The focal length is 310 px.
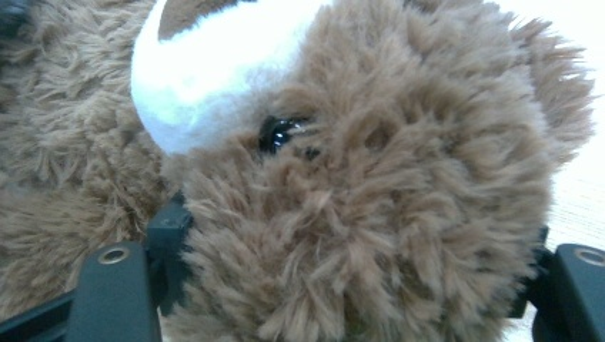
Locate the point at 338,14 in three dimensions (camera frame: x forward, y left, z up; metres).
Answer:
(0.072, -0.009, 0.036)

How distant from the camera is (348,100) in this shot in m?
0.070

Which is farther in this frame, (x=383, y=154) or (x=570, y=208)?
(x=570, y=208)

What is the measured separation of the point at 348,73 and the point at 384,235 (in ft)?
0.122

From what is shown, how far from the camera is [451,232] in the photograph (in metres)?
0.065

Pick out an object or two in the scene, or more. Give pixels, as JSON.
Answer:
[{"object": "white muzzle", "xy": [207, 79]}]

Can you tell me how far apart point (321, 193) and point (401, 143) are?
21 millimetres

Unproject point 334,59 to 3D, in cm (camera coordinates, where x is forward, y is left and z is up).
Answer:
(7.1, -0.7, 2.6)

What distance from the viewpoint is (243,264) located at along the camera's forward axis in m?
0.066

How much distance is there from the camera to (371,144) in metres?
0.070

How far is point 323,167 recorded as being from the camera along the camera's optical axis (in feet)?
0.228

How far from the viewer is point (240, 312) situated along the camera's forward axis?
63 millimetres

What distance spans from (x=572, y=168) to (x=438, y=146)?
0.147 metres

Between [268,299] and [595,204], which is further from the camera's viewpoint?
[595,204]

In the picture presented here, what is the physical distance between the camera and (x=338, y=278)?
2.50 inches

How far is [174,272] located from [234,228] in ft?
0.059

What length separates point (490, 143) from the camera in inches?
2.59
